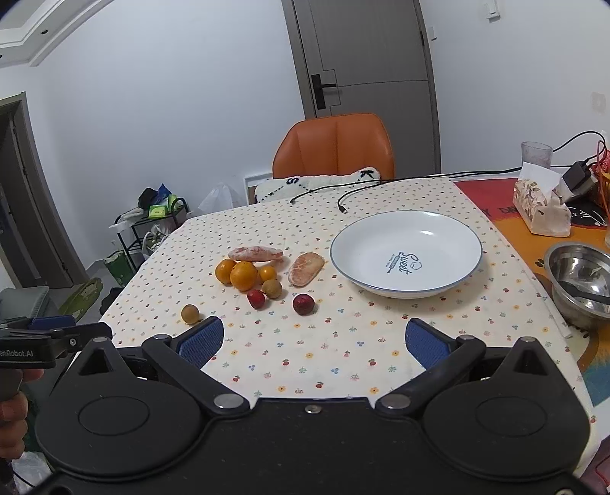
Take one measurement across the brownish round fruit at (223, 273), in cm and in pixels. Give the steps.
Physical size ≈ 3.7 cm
Edge pixels: (221, 282), (227, 259)
Apparent size = √((227 − 221)² + (282 − 259)²) = 24 px
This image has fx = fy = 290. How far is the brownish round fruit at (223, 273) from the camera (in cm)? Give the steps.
Distance from the camera = focal length × physical size ÷ apparent size = 290 × 3.7 ÷ 24 = 44.7 cm
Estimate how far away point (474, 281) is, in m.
0.327
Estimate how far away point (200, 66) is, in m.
1.497
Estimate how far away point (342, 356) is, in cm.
27.7
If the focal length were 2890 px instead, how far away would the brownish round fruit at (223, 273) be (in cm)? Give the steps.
Distance from the camera = focal length × physical size ÷ apparent size = 2890 × 3.7 ÷ 24 = 445.5 cm
